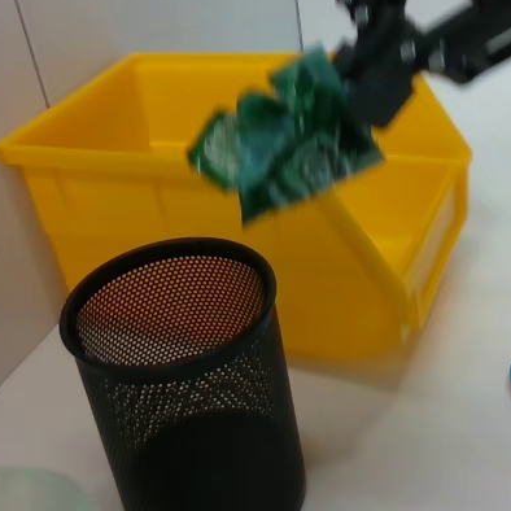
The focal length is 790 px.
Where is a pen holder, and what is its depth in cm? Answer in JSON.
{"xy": [170, 328], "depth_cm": 34.1}
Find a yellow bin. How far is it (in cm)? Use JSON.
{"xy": [357, 257], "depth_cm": 34.5}
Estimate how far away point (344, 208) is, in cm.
33.6
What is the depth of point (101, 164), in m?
0.386
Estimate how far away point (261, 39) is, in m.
0.718
